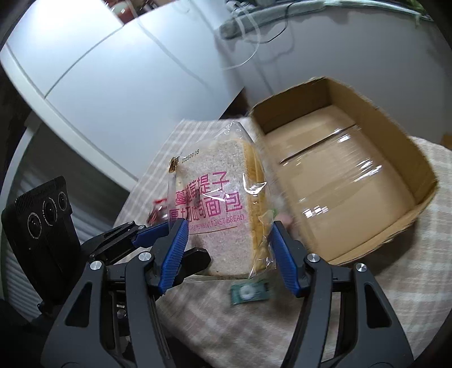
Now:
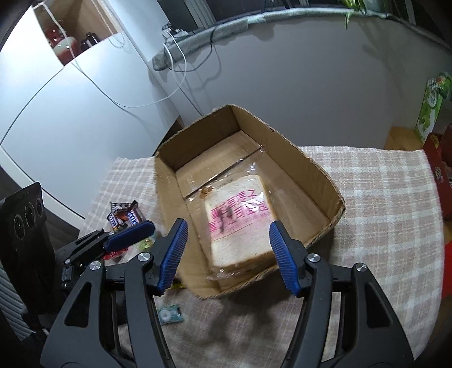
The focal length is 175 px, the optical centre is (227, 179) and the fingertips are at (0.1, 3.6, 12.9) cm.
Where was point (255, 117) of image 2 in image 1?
[355, 93]
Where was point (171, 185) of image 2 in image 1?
[265, 148]
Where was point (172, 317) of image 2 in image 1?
[255, 295]
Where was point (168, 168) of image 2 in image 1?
[261, 130]
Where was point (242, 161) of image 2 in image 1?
[339, 134]
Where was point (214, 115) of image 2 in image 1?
[312, 84]
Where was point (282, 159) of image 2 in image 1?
[379, 138]
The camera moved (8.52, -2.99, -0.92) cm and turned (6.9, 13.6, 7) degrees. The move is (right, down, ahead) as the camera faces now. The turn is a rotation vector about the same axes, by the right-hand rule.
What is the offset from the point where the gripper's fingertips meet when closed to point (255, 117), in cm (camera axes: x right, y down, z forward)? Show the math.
In image 1: (355, 93)
Lens distortion: too large to triangulate
Estimated depth ~ 24.2 cm
Right of the camera ~ 4.1 cm
Down from the camera ~ -9.1 cm
Offset = (right, down, depth) - fingertips = (4.1, -9.1, 24.2) - (0.1, 3.6, 12.9) = (4.0, -12.7, 11.3) cm
Between the fingers? no
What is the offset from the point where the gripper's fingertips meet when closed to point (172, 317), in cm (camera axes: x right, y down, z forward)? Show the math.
In image 1: (255, 295)
Lens distortion: too large to triangulate
Estimated depth ~ 16.9 cm
Right of the camera ~ -7.3 cm
Down from the camera ~ 18.4 cm
Offset = (right, down, depth) - fingertips = (-7.3, 18.4, 16.9) - (0.1, 3.6, 12.9) = (-7.4, 14.8, 4.0) cm
Between the fingers? no
